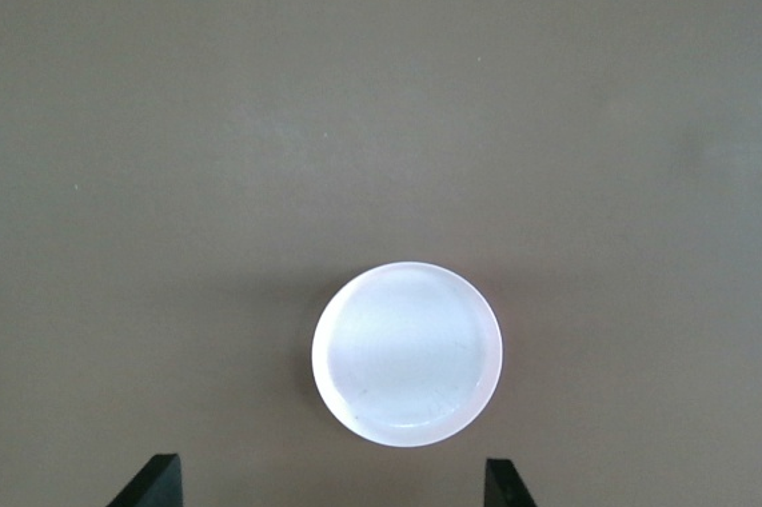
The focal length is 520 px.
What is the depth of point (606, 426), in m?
0.54
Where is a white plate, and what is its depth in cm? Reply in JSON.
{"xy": [409, 336], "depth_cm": 51.5}
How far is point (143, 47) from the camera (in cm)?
47.2
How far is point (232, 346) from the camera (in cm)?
51.3
